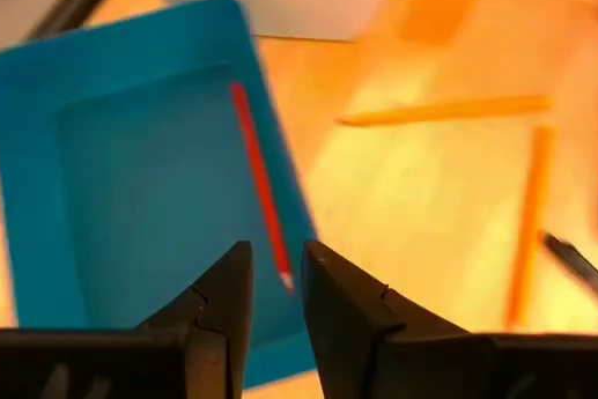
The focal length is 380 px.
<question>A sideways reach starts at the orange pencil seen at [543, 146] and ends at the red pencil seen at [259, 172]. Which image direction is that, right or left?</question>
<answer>left</answer>
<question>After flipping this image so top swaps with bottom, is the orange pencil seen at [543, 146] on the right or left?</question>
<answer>right</answer>
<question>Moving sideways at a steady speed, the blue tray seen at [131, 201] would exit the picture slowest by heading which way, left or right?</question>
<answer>right</answer>
